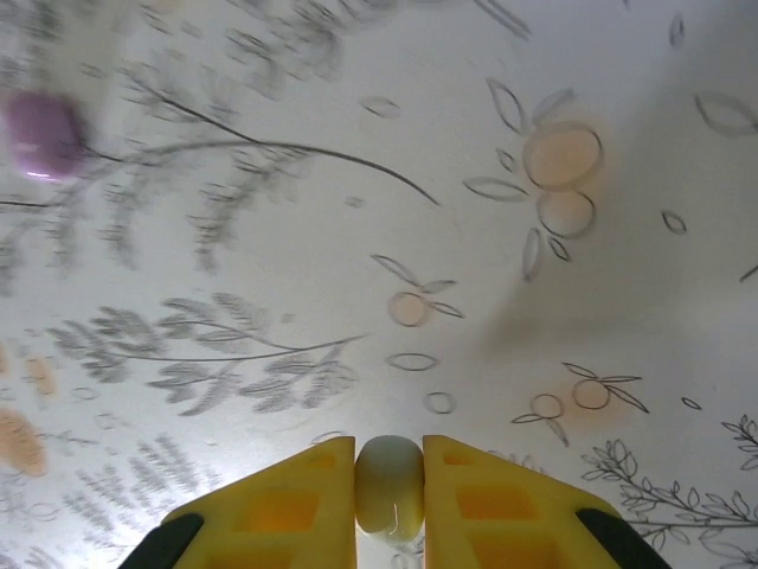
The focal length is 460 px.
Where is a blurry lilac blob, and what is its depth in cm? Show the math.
Pixel: (42, 133)
Endpoints: (45, 93), (45, 178)
Span in pixels = 178 − 93 = 85 px
True span ≈ 2.1 cm
Distance from the camera = focal length × true span / span in pixels = 460 × 2.1 / 85 = 11.4 cm
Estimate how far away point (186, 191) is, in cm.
11.3
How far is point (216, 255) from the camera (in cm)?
11.5
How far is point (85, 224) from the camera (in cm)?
12.9
